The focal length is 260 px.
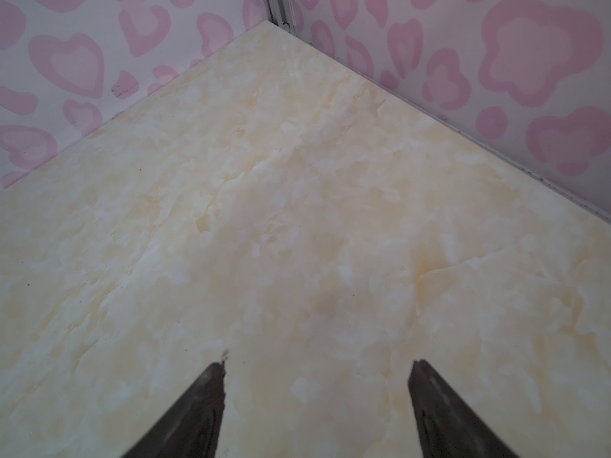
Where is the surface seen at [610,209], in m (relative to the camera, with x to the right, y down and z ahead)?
(0.283, -0.017, 0.225)

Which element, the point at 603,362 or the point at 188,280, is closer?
the point at 603,362

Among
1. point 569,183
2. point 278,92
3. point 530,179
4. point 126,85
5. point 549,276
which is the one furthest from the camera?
point 126,85

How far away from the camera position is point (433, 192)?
22.0cm

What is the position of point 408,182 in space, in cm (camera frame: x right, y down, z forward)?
(9.5, -3.9, 22.9)

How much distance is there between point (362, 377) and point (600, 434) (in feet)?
0.434

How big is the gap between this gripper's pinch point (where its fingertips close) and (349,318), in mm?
101

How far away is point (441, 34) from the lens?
262mm

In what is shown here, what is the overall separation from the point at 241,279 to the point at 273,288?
0.100 ft

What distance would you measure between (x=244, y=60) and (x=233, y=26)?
104 millimetres

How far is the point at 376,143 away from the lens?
0.841 ft

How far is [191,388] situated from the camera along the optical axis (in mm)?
79

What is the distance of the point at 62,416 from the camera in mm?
203

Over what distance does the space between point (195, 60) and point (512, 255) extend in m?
0.488

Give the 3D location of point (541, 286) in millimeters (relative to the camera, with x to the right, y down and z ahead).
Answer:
(166, 38, 172)

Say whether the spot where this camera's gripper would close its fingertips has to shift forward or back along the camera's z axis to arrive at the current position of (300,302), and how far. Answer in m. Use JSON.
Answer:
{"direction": "forward", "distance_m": 0.109}

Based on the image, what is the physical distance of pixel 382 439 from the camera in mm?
155

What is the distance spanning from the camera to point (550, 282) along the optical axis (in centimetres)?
17.2

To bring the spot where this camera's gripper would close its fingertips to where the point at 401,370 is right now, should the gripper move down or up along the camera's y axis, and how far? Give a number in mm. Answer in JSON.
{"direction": "down", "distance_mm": 38}

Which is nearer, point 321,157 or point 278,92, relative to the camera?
point 321,157

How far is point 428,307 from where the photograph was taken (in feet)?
0.596

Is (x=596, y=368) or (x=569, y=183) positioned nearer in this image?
(x=596, y=368)

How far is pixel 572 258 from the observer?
0.576ft

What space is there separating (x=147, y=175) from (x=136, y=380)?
202 mm

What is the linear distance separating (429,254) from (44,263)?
376 millimetres

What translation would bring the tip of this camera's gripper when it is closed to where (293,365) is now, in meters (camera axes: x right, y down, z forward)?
(-0.011, 0.041, 0.090)

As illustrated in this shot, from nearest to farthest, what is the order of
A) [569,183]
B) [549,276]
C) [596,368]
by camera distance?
[596,368]
[549,276]
[569,183]
